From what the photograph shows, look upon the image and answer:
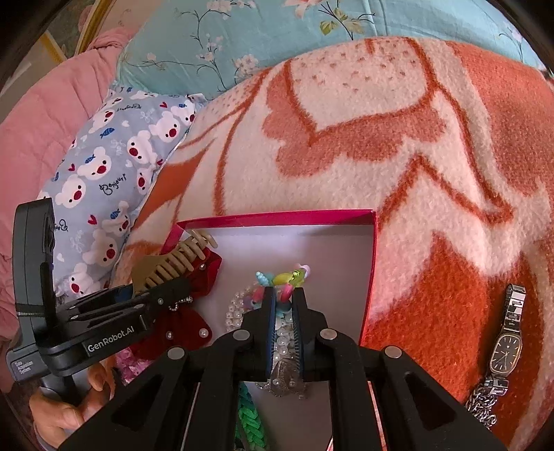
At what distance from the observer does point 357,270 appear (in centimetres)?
12.9

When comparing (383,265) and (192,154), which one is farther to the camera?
(192,154)

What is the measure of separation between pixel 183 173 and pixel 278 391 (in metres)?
0.35

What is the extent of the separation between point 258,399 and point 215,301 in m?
0.09

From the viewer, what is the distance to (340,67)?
0.22 meters

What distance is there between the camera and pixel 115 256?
1.036ft

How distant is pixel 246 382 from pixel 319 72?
14.23 inches

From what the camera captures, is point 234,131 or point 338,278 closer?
point 338,278

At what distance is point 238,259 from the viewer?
0.18 m

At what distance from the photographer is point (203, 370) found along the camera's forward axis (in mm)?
64

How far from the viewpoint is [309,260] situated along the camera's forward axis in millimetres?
153

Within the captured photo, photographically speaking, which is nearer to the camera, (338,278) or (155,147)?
(338,278)

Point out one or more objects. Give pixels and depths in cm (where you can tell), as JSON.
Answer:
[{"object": "wristwatch", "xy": [505, 347]}, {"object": "colourful bead bracelet", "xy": [284, 277]}, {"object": "red bow", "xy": [205, 274], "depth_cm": 17.9}, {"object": "green braided band", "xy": [249, 416]}]

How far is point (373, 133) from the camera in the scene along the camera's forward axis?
0.18 metres

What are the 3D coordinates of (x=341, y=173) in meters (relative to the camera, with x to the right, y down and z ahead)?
(0.055, -0.059, 0.182)

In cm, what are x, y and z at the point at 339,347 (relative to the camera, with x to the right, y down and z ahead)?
(2.2, 4.0, 7.0)

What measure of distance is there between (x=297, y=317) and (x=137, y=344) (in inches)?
5.73

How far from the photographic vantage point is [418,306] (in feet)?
0.36
